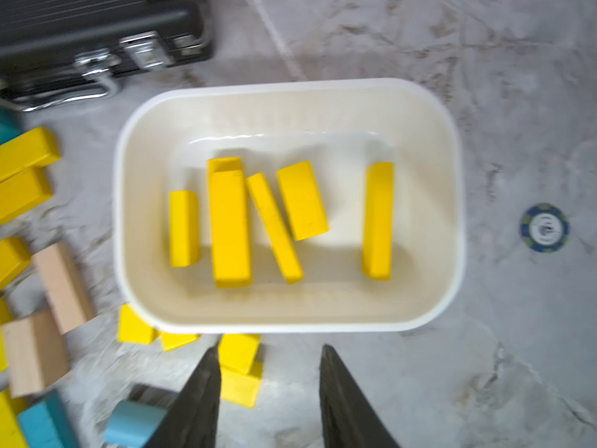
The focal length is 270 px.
Query: With the wrist camera held in place, toward which side should the poker chip be moved to centre it horizontally in the image?
(A) left
(B) right
Result: (A) left
Query: Would moving right or moving left take the gripper toward the white tray at <287, 321>?
(A) right
(B) left
Result: (A) right
Query: If the gripper were moved 8 inches forward, would its fingertips stop short of the poker chip?
(A) No
(B) Yes
Result: (A) No
Query: Which direction on screen, down or up, brings the white tray at <287, 321> to the poker chip?
(A) down
(B) up
Result: (B) up
